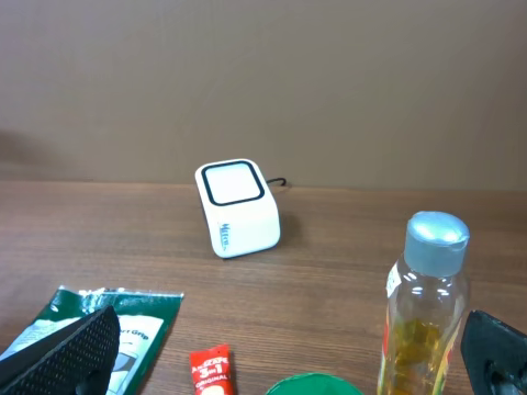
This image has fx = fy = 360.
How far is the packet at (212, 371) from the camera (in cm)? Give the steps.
True size ≈ 3.0 cm
Opposite edges: (192, 374), (229, 369)
Size in the image = √((229 - 192)² + (374 - 369)²) = 37 px
Distance from the camera = focal length × true size / size in the image = 360 × 3.0 / 37 = 29.2 cm
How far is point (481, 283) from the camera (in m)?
0.39
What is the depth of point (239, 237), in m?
0.44
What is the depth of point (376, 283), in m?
0.39
